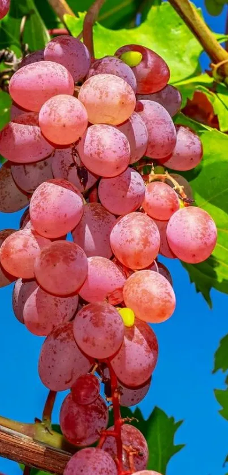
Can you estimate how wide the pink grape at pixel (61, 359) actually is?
About 21 mm.
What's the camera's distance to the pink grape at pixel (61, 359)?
About 376 mm.
